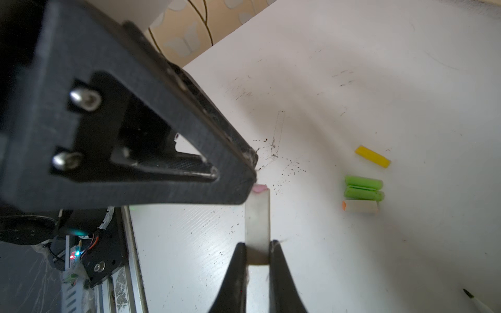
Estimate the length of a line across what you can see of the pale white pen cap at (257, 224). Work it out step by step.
Physical size ~ 1.3 cm
Edge pixels: (244, 224), (270, 224)
Size in the image = 270 - 244 = 26 px
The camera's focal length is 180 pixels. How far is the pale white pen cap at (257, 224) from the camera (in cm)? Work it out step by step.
Depth = focal length * physical size / size in the image = 180 * 1.3 / 26 = 9.0 cm
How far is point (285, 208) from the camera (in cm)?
24.9
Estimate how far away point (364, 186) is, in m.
0.228
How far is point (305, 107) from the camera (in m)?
0.309
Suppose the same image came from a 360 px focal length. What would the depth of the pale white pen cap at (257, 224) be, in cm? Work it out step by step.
Depth = focal length * physical size / size in the image = 360 * 1.3 / 26 = 18.0 cm
